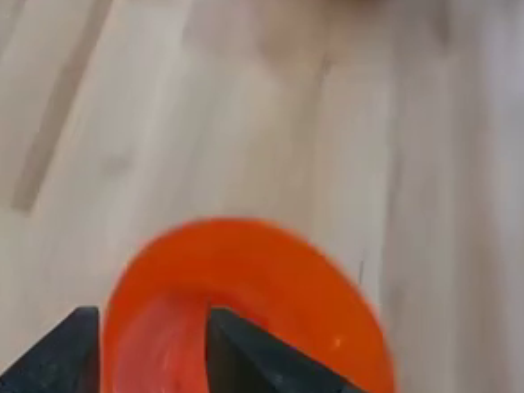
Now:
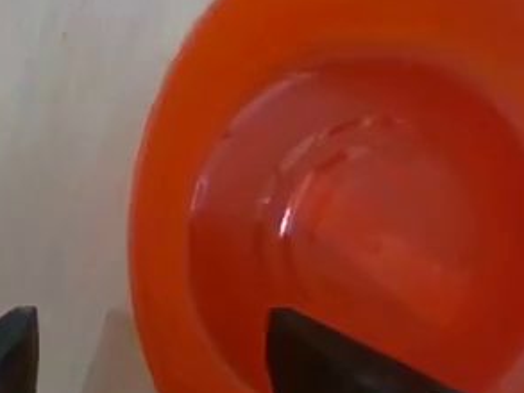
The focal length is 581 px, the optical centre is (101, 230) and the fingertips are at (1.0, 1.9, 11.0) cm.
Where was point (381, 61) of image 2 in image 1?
[201, 288]
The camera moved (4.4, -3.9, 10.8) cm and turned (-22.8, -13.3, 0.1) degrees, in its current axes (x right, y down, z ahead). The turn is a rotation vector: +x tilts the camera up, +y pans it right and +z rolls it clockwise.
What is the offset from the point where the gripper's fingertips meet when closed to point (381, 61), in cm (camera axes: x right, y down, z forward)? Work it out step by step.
In image 1: (201, 288)
Lens distortion: small, but the shift is too small to rely on once the turn is undone
Depth by eye ≈ 11.5 cm
Right of the camera = (x − centre x) × depth ÷ focal length = (381 − 101) × 11.5 ÷ 581 = 5.5 cm
Down from the camera = (y − centre y) × depth ÷ focal length = (61 − 230) × 11.5 ÷ 581 = -3.3 cm
Offset = (right, down, depth) − fingertips = (5.5, -3.3, 11.5) − (1.0, 1.9, 11.0) = (4.5, -5.2, 0.5) cm
Is that point where the fingertips would close? no
